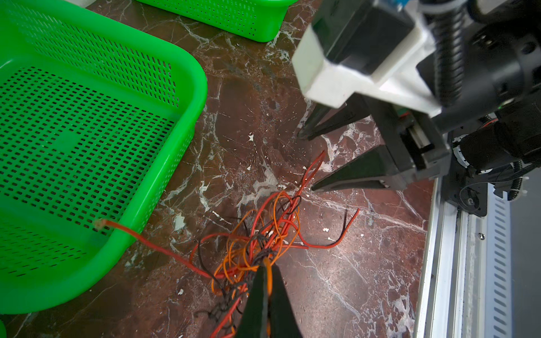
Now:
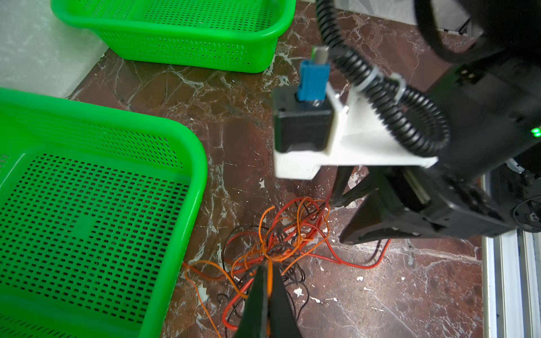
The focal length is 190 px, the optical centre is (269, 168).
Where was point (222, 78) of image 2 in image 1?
[227, 40]
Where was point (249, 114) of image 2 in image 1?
[248, 76]
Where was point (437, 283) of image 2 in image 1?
[389, 243]
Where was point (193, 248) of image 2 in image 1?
[177, 180]
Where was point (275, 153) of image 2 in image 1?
moved
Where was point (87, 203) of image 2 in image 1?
[73, 121]
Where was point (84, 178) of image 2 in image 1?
[74, 97]
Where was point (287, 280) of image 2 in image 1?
[261, 222]
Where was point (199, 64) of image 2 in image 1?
[207, 21]
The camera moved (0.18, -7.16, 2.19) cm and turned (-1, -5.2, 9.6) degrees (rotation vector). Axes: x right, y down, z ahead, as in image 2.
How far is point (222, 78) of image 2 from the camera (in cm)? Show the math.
Same point in image 1: (227, 40)
Lens distortion: small, but non-square pixels can throw off triangulation
Estimated depth ≈ 35.7 cm
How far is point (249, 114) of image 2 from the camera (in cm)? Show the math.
Same point in image 1: (248, 76)
Lens distortion: small, but non-square pixels can throw off triangulation
Estimated depth ≈ 32.9 cm
